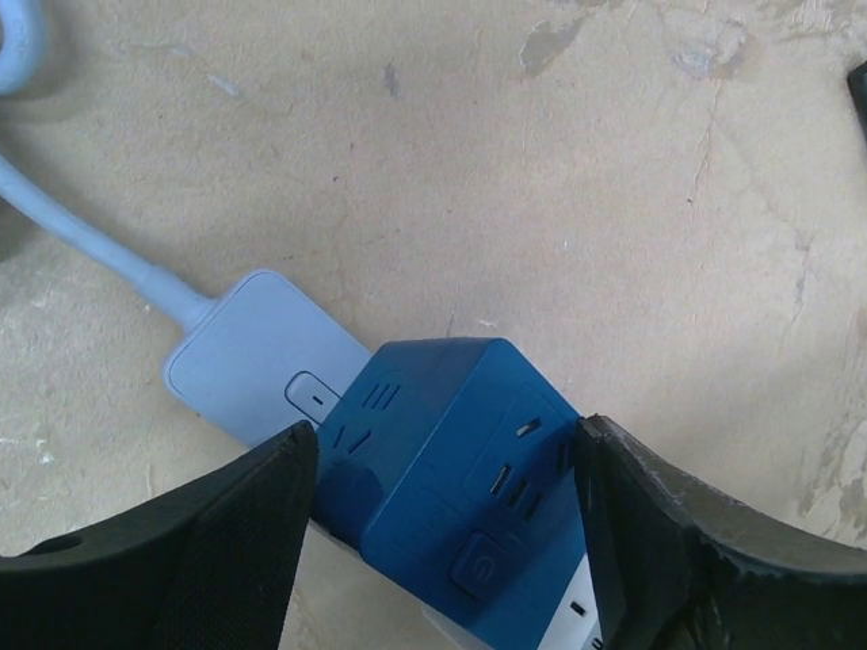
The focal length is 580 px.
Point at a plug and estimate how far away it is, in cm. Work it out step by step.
Pixel: (446, 490)
Endpoints: (397, 582), (542, 376)
Size in pixels = √((542 - 397)² + (582 - 376)²) = 252 px
Real size ≈ 5.7 cm
Distance = focal length · real size / size in pixels = 580 · 5.7 / 252 = 13.1 cm
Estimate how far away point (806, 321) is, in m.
0.314
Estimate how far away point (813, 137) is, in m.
0.295
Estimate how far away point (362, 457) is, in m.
0.143
